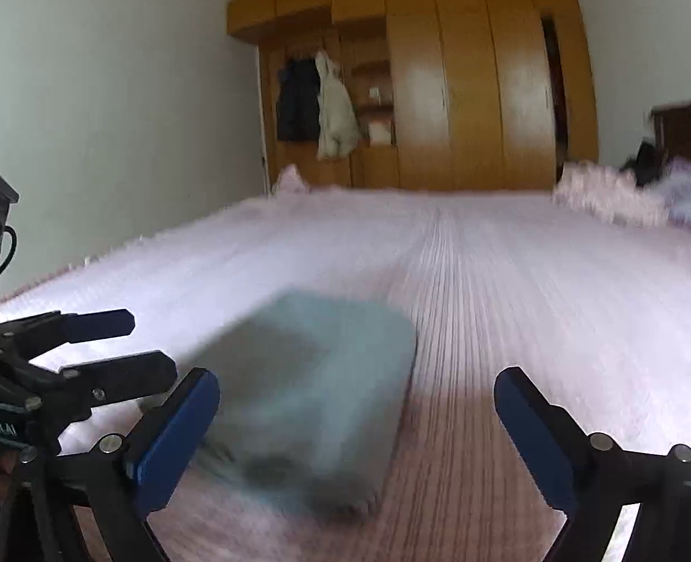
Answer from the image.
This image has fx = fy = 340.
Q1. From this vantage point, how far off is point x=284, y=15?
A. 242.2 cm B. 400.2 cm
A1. A. 242.2 cm

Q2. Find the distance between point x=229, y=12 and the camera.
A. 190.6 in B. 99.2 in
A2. B. 99.2 in

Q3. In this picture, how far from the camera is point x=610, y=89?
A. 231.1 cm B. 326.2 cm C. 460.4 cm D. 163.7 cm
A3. D. 163.7 cm

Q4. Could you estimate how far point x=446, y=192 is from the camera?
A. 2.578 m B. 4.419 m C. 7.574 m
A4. A. 2.578 m

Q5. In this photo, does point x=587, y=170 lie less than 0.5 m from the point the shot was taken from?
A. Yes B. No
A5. B. No

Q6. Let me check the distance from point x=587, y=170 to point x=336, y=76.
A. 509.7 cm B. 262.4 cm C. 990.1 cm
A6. B. 262.4 cm

